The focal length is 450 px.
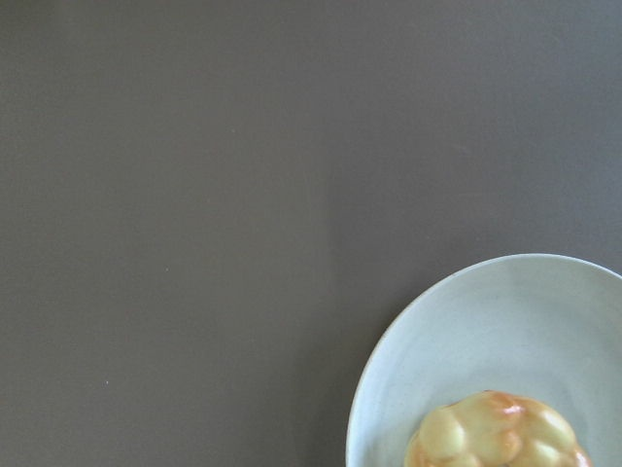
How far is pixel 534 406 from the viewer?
24.7 cm

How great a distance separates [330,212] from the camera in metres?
0.258

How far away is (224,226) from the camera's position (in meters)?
0.252

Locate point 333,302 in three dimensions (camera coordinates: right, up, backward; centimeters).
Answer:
(1.3, -3.7, -25.6)

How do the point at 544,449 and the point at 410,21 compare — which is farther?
the point at 410,21

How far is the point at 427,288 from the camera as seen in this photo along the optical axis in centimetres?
26.1

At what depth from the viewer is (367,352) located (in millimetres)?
256

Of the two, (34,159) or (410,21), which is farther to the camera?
(410,21)

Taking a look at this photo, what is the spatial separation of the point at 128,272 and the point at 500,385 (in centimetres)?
21.9

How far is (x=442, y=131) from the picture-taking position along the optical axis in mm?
267

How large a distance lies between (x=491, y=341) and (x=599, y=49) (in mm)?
192

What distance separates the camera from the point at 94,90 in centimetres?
24.9

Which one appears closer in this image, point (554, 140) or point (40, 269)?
point (40, 269)

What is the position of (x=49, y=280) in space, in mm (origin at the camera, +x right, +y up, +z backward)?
(-140, -24, -242)

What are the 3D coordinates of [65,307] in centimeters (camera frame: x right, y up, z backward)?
(-13.2, -3.8, -24.2)

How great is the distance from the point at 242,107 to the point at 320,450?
0.197 metres

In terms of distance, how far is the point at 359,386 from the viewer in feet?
0.793

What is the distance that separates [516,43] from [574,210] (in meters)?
0.107

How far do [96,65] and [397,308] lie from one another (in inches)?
8.52

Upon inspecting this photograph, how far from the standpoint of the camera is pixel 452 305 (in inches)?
10.09

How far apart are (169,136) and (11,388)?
0.517 ft
